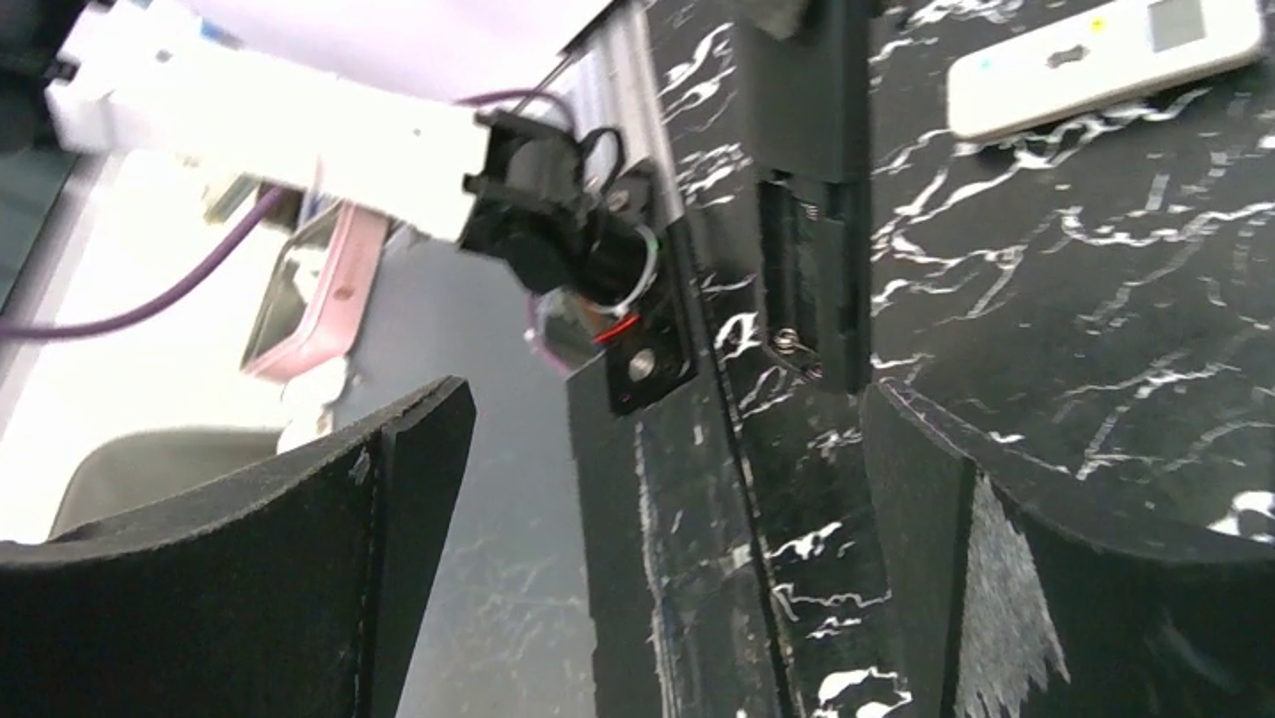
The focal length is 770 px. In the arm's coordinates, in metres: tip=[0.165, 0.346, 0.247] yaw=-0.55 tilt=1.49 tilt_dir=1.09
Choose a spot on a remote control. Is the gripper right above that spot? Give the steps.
Remote control: at (1174, 34)
Spot straight below the gripper: (1056, 594)
Offset right in the image ≈ 0.117 m
Offset up in the image ≈ 0.208 m
Image right, in the arm's axes = (cos(yaw), sin(yaw)) = (cos(-0.55), sin(-0.55)) = (0.853, -0.523)
Image up, in the arm's axes = (-sin(yaw), cos(yaw)) = (0.523, 0.853)
Move = offset right × image right + offset up × image up = 0.117 × (0.853, -0.523) + 0.208 × (0.523, 0.853) = (0.209, 0.116) m
Goal = tip + move = (0.165, 0.346) + (0.209, 0.116) = (0.374, 0.462) m
Length of the move = √(0.209² + 0.116²) = 0.239 m
Lined up (within 0.02 m)? 0.239 ≥ 0.02, so no
